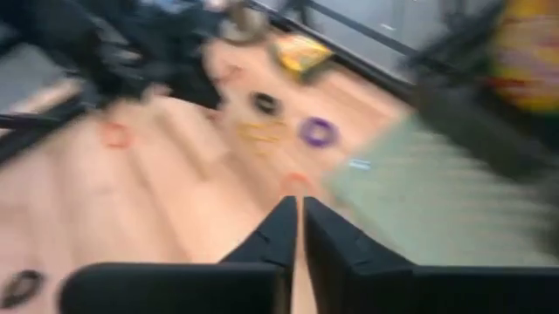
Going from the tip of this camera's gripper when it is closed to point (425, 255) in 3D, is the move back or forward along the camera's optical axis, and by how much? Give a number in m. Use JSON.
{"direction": "forward", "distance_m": 0.066}

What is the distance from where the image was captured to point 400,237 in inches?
7.24

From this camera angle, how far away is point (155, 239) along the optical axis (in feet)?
1.282

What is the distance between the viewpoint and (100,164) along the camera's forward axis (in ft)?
1.627

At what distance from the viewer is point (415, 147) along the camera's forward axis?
0.714 feet

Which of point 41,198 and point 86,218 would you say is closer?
point 86,218

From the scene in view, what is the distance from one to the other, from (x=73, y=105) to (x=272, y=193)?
482 mm

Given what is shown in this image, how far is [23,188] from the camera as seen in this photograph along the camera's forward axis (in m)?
0.501

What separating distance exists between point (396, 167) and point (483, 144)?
0.056 metres

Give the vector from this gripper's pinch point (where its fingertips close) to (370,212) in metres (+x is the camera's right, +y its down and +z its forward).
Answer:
(0.055, 0.019, 0.088)

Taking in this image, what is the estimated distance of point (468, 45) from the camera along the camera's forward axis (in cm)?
21.8

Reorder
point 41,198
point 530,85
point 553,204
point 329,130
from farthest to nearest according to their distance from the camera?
point 41,198, point 329,130, point 530,85, point 553,204

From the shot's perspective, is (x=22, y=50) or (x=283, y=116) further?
(x=22, y=50)

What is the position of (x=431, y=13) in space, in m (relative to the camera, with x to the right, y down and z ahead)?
(1.019, -0.954, 1.837)

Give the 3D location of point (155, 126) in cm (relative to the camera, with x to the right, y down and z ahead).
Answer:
(-22.4, -6.0, 52.2)

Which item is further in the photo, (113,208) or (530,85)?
(113,208)

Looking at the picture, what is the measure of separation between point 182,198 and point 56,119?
1.190ft

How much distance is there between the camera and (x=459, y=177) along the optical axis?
0.197 meters

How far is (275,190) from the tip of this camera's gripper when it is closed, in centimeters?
28.9

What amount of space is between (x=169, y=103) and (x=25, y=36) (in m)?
0.617

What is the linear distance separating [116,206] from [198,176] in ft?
0.450

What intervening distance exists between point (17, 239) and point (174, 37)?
40.6 cm

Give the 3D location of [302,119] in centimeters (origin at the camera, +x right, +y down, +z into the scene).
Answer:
(4.2, -6.3, 45.9)

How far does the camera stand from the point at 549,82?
0.190 metres

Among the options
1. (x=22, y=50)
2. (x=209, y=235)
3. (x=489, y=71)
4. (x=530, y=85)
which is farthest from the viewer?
(x=22, y=50)

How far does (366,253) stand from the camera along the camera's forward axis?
0.206 feet

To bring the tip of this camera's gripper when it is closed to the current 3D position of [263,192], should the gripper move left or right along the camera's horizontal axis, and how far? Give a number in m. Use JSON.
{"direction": "left", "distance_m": 0.030}
